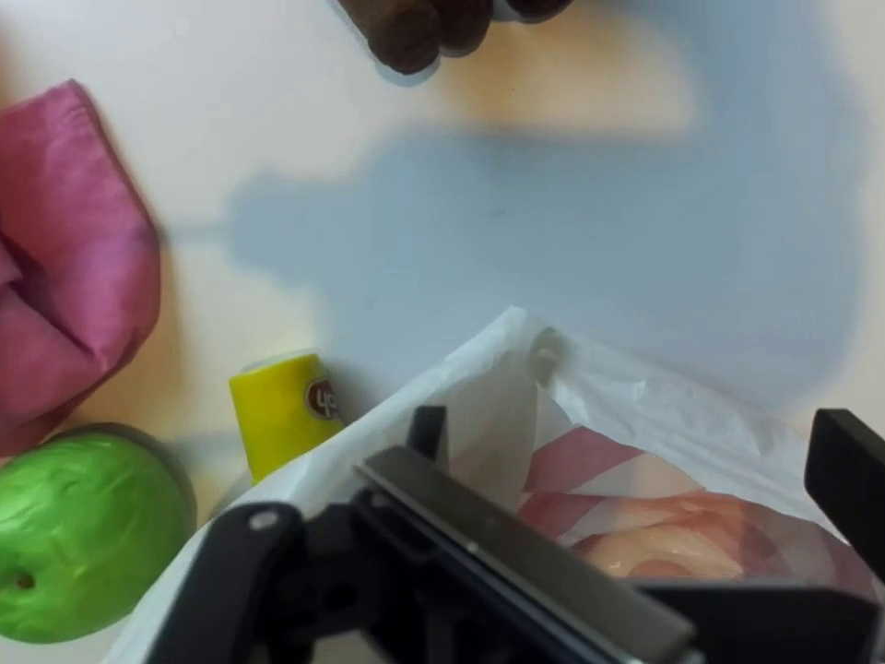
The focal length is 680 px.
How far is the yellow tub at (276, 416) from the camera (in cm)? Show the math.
Physical size: about 4.1 cm
Opposite edges: (239, 429), (336, 398)
Size in the image = sqrt((336 - 239)^2 + (429 - 398)^2) = 102 px
Depth = focal length * physical size / size in the image = 680 * 4.1 / 102 = 27.3 cm
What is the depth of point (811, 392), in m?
0.313
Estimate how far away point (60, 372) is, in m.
0.272
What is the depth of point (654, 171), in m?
0.295
